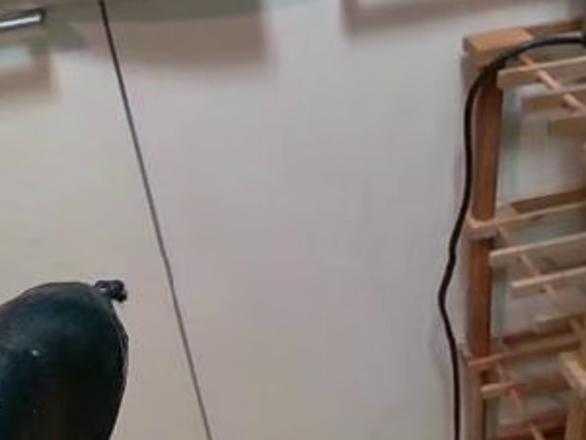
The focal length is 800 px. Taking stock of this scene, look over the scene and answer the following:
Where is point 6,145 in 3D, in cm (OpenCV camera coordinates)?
(-23.2, -6.1, 64.6)

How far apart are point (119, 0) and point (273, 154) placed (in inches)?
7.21

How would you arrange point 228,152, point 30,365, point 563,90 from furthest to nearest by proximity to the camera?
point 228,152 > point 563,90 > point 30,365

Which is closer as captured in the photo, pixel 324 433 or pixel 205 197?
pixel 205 197

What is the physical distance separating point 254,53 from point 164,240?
193 mm

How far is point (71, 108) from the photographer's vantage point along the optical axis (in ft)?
2.093

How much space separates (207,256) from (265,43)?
21.1cm

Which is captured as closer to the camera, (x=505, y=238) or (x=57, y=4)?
(x=57, y=4)

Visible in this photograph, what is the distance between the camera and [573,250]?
70.7 centimetres

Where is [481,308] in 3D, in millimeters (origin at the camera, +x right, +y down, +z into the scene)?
(193, 90, 803)

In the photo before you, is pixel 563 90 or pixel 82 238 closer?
pixel 563 90

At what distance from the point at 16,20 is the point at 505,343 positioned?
0.576 meters

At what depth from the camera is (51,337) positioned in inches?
3.14

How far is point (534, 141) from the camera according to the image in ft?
2.360

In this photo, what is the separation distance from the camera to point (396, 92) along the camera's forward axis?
0.681 meters

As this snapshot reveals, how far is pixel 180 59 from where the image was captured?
2.074ft

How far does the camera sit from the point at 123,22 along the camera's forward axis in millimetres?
607

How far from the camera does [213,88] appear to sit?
65.0 cm

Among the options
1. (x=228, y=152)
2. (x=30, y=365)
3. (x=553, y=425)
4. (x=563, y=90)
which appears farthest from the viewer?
(x=553, y=425)

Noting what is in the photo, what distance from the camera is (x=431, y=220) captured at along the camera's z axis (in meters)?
0.763

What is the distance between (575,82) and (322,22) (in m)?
0.203

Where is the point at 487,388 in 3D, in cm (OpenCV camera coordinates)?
(21.0, 18.1, 84.7)

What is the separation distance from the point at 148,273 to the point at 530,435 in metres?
0.473
